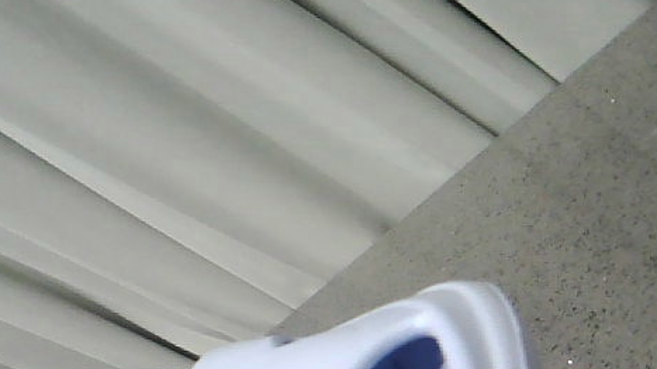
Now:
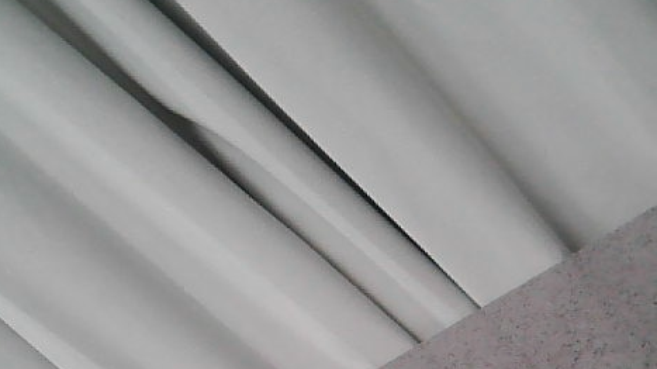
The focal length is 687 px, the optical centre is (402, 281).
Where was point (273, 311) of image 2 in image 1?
[340, 129]
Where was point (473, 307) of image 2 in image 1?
[552, 84]
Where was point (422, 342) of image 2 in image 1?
[500, 135]
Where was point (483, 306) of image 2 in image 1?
[563, 80]
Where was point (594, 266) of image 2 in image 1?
out of view
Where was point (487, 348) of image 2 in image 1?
[573, 122]
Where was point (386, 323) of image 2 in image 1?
[459, 120]
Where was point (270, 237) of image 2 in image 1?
[321, 44]
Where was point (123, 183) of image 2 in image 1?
[158, 11]
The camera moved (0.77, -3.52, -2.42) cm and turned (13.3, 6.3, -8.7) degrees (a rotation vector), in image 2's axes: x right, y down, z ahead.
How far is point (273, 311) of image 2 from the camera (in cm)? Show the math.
Match in image 1: (340, 129)
Lens distortion: small
With the camera's turn undone = (340, 129) rotated by (-13.3, -6.3, 8.7) degrees = (277, 276)
Parallax in y = 276 - 311 = -35 px
Pixels from centre = 276 - 281 = -5 px
Depth = (focal length * move down - pixels from centre * move ahead) / parallax = (687 * (-3.52) - (-5) * (-2.42)) / (-35) = (-2418.24 - 12.1) / (-35) = -2430.34 / (-35) = 69.4 cm
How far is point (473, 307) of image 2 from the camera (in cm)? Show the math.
Match in image 1: (552, 84)
Lens distortion: small
With the camera's turn undone = (552, 84) rotated by (-13.3, -6.3, 8.7) degrees = (485, 268)
Parallax in y = 268 - 307 = -39 px
Pixels from centre = 268 - 281 = -13 px
Depth = (focal length * move down - pixels from centre * move ahead) / parallax = (687 * (-3.52) - (-13) * (-2.42)) / (-39) = (-2418.24 - 31.46) / (-39) = -2449.7 / (-39) = 62.8 cm
